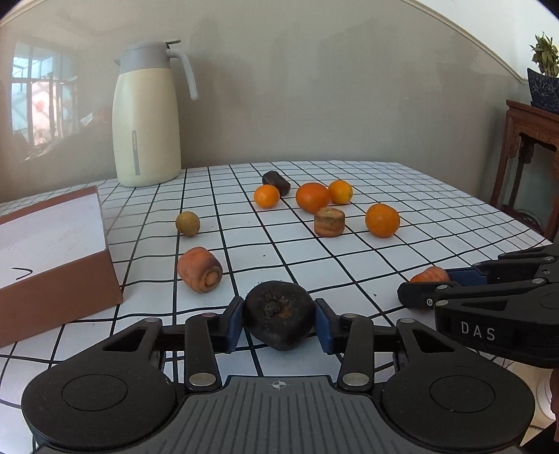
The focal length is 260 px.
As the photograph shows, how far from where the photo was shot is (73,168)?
0.464m

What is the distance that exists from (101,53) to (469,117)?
1.170 metres

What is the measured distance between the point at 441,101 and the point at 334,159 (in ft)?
1.519

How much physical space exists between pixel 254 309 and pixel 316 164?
0.497 meters

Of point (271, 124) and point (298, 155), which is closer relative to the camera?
point (271, 124)

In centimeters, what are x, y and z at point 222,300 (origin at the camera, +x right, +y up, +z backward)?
(-4.1, -4.2, -18.3)

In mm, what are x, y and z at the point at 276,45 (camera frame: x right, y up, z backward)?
(-8, 448, -478)

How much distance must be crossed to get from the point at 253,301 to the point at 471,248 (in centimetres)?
27.5

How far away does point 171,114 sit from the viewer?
0.400 meters

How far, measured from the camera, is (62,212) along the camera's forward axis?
261mm

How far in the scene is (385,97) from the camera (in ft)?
1.981

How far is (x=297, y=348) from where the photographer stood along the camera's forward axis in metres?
0.146

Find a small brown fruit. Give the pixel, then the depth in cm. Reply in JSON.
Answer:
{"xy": [187, 224], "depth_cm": 25.5}

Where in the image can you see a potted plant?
(545,90)

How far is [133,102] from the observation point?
34.7 centimetres

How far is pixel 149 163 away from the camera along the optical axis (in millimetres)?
400

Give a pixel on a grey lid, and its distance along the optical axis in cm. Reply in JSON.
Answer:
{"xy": [144, 58], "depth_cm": 32.1}

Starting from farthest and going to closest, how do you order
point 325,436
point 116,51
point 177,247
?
1. point 116,51
2. point 177,247
3. point 325,436

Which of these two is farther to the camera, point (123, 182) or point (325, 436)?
point (123, 182)

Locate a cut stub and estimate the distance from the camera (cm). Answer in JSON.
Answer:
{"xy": [328, 221], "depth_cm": 26.5}

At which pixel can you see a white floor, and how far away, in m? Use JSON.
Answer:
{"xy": [87, 336], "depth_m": 0.136}

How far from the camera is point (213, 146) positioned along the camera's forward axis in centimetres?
55.3
